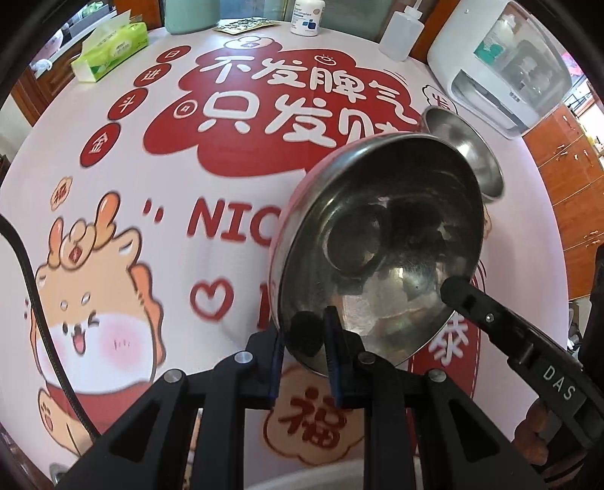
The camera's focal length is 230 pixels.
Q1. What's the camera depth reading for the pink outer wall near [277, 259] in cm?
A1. 8.0

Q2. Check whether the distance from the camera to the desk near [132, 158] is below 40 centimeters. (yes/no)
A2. Yes.

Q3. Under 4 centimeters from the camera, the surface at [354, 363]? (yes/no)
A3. No.

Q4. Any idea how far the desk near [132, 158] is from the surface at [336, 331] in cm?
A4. 22.0

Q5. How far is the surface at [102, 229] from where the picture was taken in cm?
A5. 13.9

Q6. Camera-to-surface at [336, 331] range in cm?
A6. 9.3

